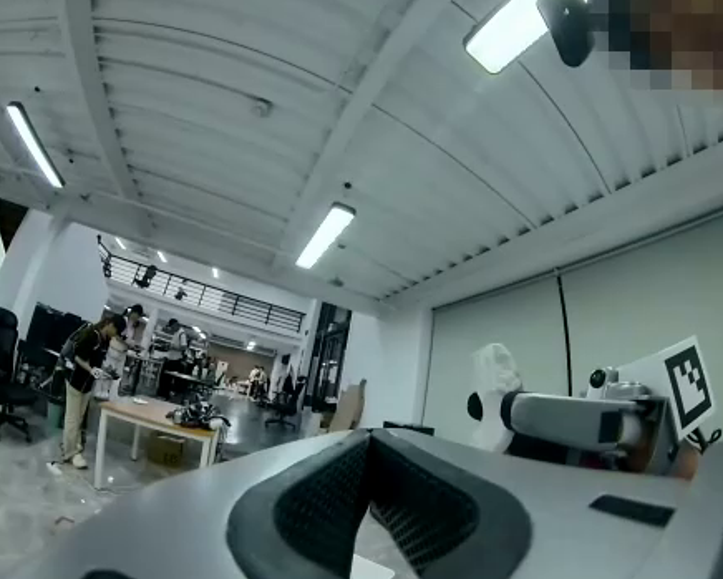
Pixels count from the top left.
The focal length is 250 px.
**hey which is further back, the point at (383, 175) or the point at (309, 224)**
Looks like the point at (309, 224).

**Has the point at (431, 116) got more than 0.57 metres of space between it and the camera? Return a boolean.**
True

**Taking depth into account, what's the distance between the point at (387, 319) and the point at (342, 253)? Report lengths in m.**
Looks like 1.64 metres.

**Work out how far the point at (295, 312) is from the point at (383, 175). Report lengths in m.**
Just about 4.61 metres.

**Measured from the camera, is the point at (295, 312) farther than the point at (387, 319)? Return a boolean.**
True

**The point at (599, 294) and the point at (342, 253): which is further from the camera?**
The point at (342, 253) is the farther one.

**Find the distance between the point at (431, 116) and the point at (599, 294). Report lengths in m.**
They're about 2.05 metres apart.

